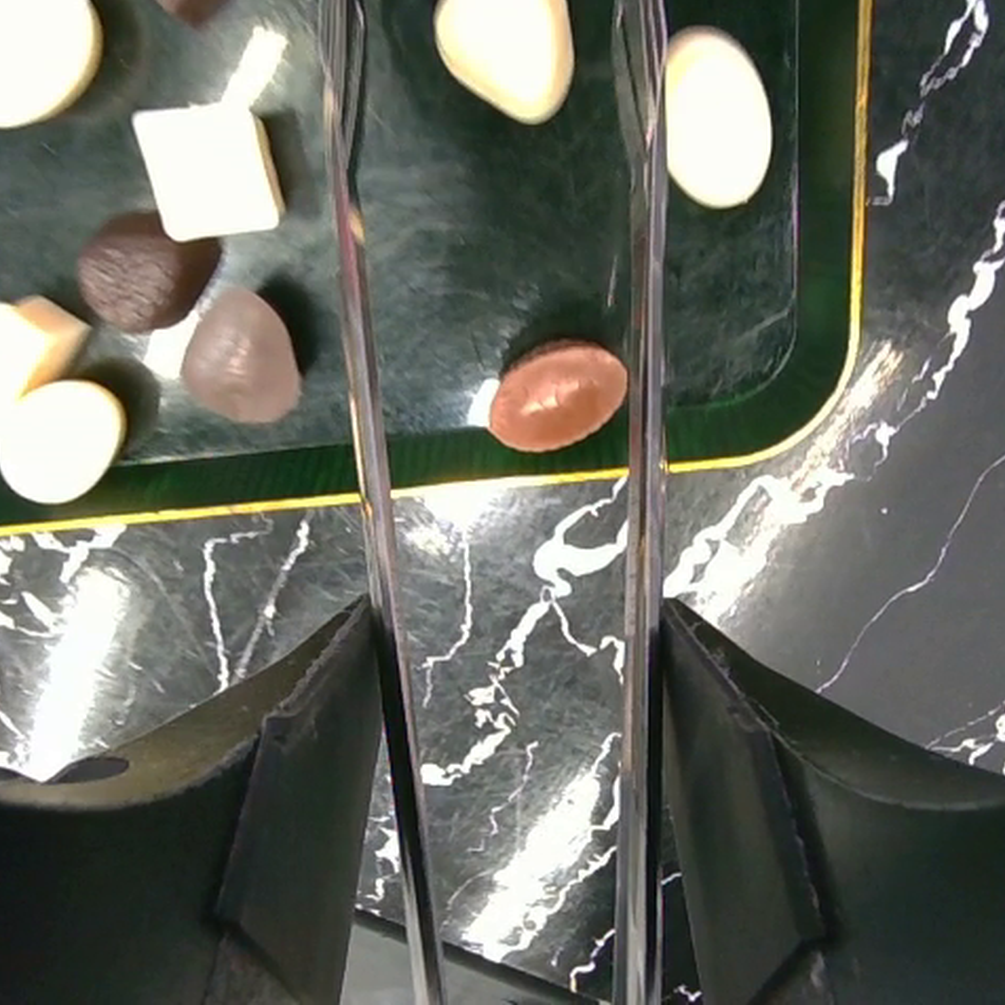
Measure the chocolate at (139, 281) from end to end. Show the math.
True span ≈ 2.7 cm
Edge pixels: (118, 328), (162, 232)
Span in pixels = √((162 − 118)² + (328 − 232)²) = 106 px
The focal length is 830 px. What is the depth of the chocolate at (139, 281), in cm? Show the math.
Distance from the camera = focal length × true span / span in pixels = 830 × 2.7 / 106 = 21.1 cm
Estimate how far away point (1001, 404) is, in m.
0.23
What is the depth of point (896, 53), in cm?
19.3
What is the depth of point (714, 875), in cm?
9.9
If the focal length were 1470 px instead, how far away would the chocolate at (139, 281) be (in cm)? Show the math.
Distance from the camera = focal length × true span / span in pixels = 1470 × 2.7 / 106 = 37.4 cm
